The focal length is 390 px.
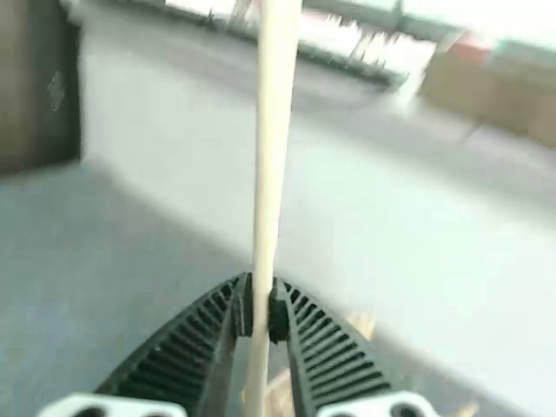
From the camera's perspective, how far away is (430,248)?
1.376ft

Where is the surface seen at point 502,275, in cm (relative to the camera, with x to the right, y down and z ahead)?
(21.2, 6.6, 38.9)

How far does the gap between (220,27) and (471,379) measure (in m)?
0.484

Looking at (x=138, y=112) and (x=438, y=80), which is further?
(x=138, y=112)

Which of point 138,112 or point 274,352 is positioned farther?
point 138,112

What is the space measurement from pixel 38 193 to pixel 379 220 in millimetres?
521

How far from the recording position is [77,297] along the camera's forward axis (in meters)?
0.450

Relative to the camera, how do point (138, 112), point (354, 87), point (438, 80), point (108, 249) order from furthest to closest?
point (138, 112) → point (108, 249) → point (354, 87) → point (438, 80)

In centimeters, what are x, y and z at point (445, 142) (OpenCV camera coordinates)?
(14.0, -6.0, 35.0)

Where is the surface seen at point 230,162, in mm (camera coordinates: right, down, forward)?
(-78, -63, 527)

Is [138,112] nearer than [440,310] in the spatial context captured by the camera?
No

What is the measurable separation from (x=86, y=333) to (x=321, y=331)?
0.395 metres

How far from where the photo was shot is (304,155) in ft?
1.522

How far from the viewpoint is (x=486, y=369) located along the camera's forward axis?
16.96 inches

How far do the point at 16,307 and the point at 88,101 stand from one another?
0.360 metres

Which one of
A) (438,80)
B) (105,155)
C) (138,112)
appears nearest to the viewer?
(438,80)

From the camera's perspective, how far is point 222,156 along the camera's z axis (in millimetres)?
530

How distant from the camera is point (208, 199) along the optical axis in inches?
22.50

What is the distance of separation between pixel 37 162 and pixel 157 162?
0.217 m

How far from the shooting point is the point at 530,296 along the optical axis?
15.05 inches

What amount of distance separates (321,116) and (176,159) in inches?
9.76

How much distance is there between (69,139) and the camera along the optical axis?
0.661 m

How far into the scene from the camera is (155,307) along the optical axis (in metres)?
0.460
